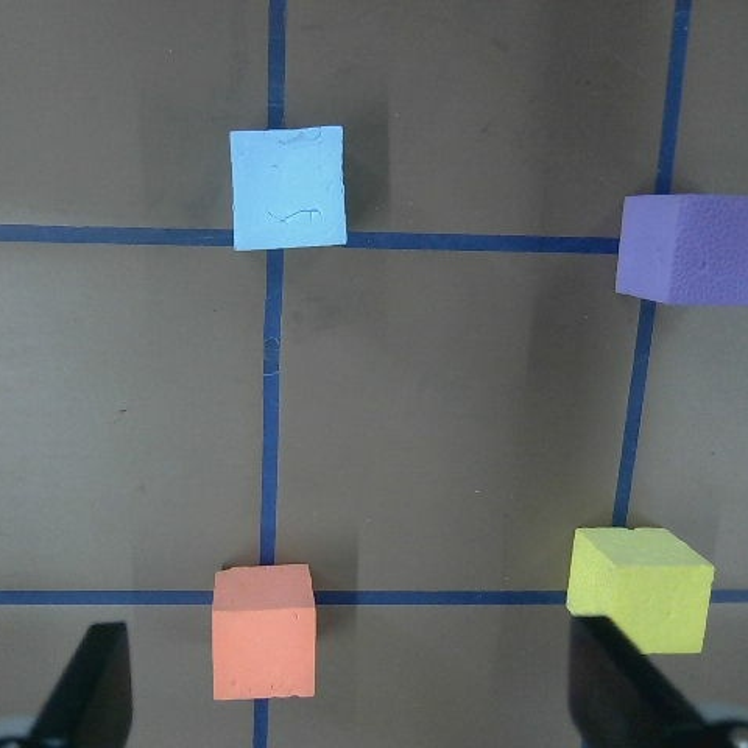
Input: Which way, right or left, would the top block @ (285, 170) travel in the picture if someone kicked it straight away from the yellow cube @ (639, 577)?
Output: left
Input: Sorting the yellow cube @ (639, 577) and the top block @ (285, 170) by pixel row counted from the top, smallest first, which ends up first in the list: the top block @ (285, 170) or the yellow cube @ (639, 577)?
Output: the top block
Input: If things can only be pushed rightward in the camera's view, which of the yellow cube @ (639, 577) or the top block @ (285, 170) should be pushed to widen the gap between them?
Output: the yellow cube
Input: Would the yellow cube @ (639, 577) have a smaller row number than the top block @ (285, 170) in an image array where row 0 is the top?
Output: no
